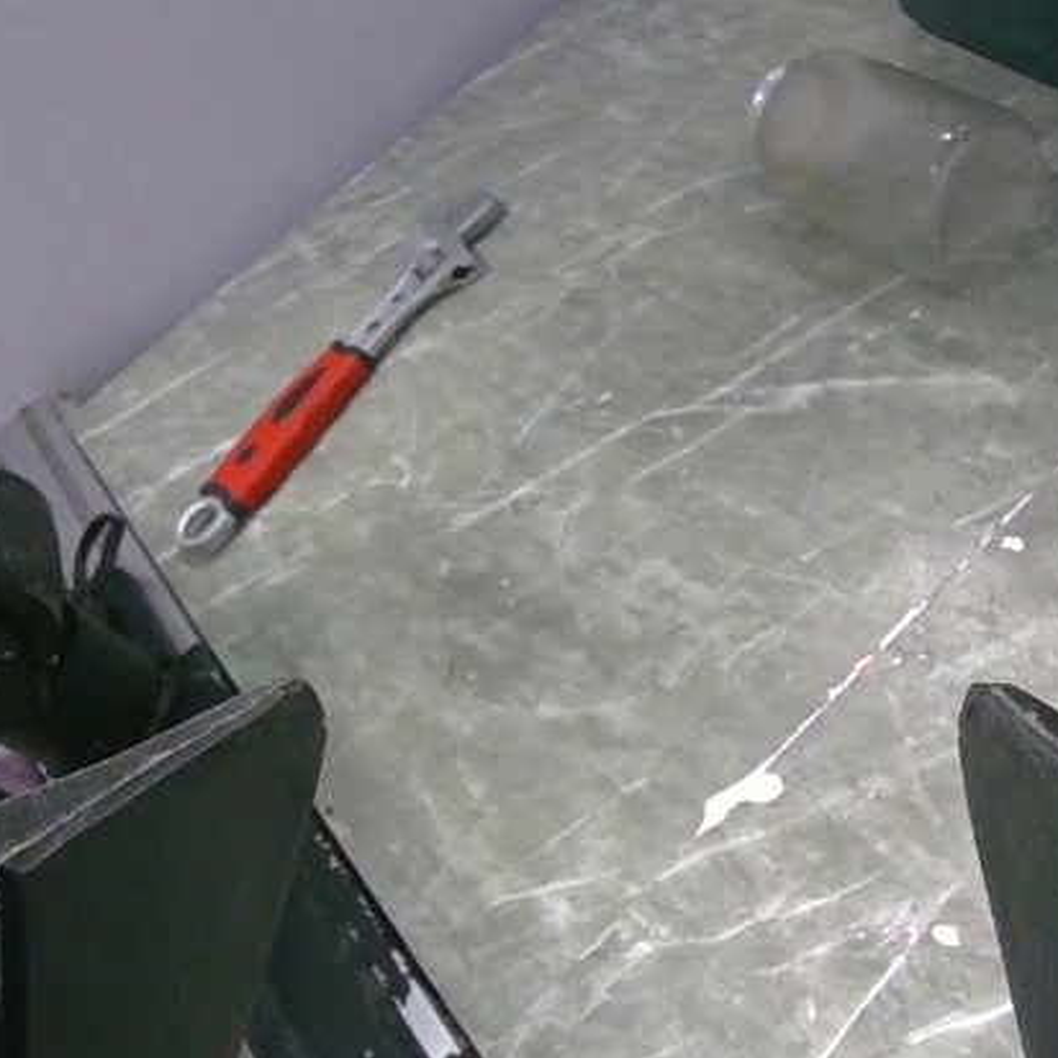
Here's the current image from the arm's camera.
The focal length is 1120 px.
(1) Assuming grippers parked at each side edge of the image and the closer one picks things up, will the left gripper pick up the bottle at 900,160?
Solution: No.
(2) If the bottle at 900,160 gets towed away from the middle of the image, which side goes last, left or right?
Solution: Left.
